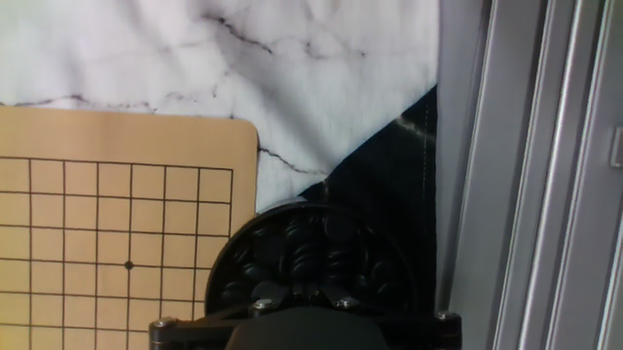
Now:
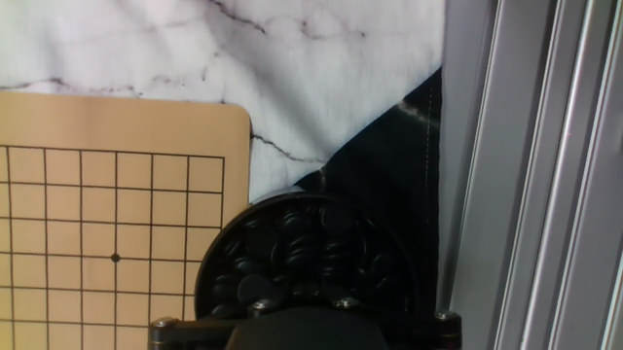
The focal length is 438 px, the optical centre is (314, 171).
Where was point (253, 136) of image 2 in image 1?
[260, 149]
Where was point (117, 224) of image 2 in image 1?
[131, 232]
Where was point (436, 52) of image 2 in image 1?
[431, 70]
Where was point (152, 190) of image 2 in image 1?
[164, 200]
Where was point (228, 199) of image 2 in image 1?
[236, 209]
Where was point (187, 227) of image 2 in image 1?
[197, 235]
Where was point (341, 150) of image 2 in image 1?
[343, 162]
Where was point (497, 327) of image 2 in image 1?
[494, 333]
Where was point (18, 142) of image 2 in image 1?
[39, 155]
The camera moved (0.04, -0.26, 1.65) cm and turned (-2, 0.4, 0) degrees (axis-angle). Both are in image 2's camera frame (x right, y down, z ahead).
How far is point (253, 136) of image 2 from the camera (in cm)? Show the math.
In image 1: (260, 149)
Lens distortion: small
Corrected for the turn = (260, 149) rotated by (2, -0.4, 0) degrees = (257, 134)
Parallax in x = 257 - 253 = 4 px, too small to triangulate
Estimated depth ~ 28.6 cm
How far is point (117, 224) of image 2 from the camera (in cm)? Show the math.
In image 1: (131, 232)
Lens distortion: small
Corrected for the turn = (131, 232) rotated by (2, -0.4, 0) degrees = (128, 217)
Parallax in x = 128 - 117 = 11 px
Pixels from centre = 128 - 314 = -186 px
Depth = (focal length * move right - pixels from centre * move ahead) / parallax = (438 * 0.04 - (-186) * 1.65) / 11 = (17.52 - (-306.9)) / 11 = 324.42 / 11 = 29.5 cm
